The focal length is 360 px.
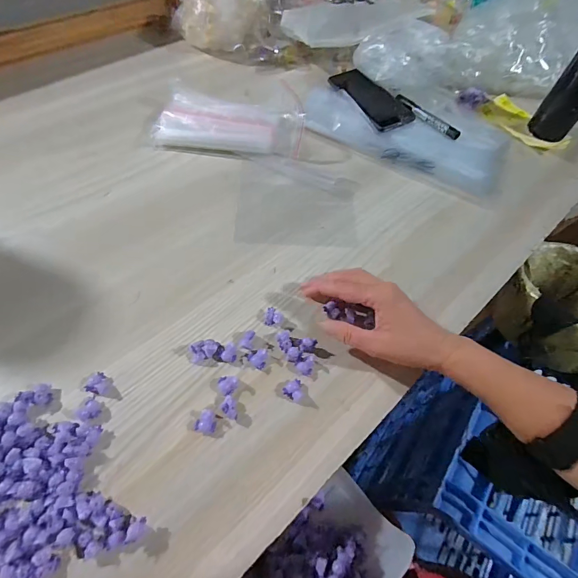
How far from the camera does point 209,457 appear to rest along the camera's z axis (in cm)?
30.9

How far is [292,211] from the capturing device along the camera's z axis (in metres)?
0.467

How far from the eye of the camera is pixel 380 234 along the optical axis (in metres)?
0.465

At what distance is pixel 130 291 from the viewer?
389mm

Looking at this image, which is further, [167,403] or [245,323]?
[245,323]

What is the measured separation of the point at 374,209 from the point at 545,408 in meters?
0.299

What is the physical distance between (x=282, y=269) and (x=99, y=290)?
0.203 m

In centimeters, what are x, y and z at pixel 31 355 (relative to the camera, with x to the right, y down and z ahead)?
(-25.2, 6.5, 34.9)

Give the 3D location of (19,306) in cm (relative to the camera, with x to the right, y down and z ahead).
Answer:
(-28.3, 1.9, 37.4)

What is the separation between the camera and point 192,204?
0.462 m

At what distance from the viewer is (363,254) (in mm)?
442

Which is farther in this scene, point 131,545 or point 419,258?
point 419,258

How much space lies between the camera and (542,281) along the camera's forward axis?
1.776 ft

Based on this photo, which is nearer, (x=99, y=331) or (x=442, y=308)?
(x=99, y=331)

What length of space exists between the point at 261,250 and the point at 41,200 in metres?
0.274

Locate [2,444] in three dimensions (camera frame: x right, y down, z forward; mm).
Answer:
(-232, 126, 289)

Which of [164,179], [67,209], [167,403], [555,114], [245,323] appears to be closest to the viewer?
[167,403]

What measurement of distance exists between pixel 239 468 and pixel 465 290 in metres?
0.312

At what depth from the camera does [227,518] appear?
0.944 feet

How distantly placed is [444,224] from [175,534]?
451mm

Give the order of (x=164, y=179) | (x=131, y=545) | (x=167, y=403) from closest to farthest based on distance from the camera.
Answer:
(x=131, y=545)
(x=167, y=403)
(x=164, y=179)

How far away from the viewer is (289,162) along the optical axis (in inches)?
20.36

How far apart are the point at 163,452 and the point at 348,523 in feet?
0.610
